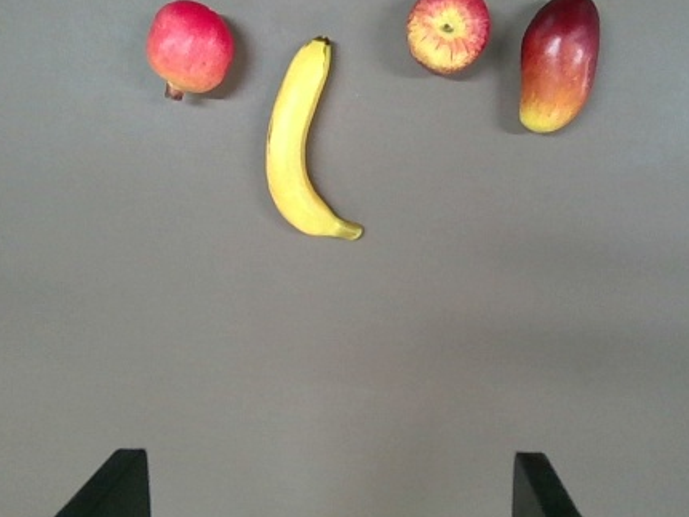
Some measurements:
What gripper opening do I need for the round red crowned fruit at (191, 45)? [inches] My estimate is 3.1 inches.
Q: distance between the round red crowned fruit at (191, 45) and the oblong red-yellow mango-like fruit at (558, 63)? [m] Straight line: 0.318 metres.
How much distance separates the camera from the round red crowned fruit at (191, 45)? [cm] Roughly 53.5 centimetres from the viewpoint.
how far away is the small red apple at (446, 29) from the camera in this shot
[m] 0.524 metres or so.
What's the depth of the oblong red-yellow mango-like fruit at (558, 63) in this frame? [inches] I'd estimate 20.9 inches.
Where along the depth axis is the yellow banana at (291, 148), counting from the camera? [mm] Somewhere near 575 millimetres.
